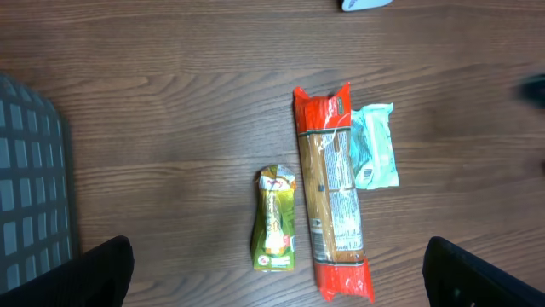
> What side-to-side motion aligns the claw with the packet at (322, 112)? I need it in millimetres. Positive means right.
+65
> How far ahead of the fingertips is the packet at (322, 112), measured along the gripper's pointing direction? I need it in millimetres.
288
